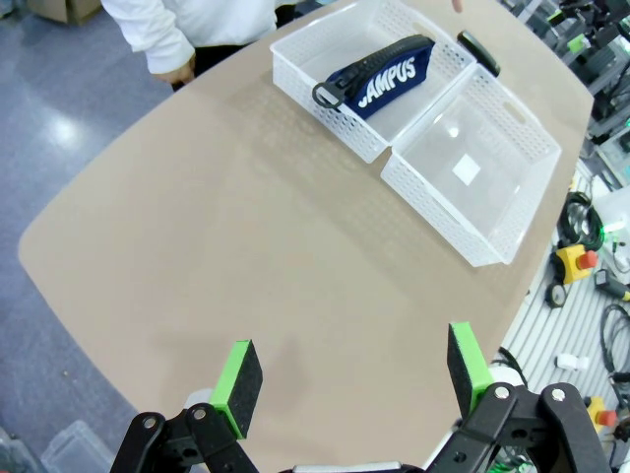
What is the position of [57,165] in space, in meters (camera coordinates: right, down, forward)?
(-1.162, -0.344, 1.276)

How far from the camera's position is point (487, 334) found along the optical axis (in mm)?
465

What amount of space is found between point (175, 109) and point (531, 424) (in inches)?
20.38

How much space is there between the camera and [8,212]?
116.5 centimetres

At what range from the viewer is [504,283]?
0.49 m

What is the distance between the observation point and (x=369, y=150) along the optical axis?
18.33 inches

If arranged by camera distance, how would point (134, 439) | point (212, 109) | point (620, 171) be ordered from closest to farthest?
point (134, 439) → point (212, 109) → point (620, 171)

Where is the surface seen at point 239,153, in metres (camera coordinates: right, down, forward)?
(-0.103, -0.118, 0.459)

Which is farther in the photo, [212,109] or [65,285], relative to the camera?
[212,109]

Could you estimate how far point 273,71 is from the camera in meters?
0.51

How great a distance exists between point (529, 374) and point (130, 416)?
1272mm

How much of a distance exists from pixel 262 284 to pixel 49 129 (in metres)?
1.61

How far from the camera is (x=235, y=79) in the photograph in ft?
1.61

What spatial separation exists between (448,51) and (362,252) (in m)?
0.40

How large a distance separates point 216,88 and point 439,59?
0.39 m

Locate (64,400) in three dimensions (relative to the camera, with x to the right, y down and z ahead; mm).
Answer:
(-971, 609, 1030)

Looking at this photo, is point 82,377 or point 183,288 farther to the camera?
point 82,377

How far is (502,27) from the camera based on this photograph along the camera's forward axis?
71.4cm

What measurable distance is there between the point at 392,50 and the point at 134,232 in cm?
43.0

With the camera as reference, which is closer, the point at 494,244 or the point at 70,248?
the point at 70,248

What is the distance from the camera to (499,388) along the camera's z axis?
8.3 centimetres

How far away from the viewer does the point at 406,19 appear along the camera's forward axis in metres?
0.54

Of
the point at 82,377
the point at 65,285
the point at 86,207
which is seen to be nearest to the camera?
the point at 65,285
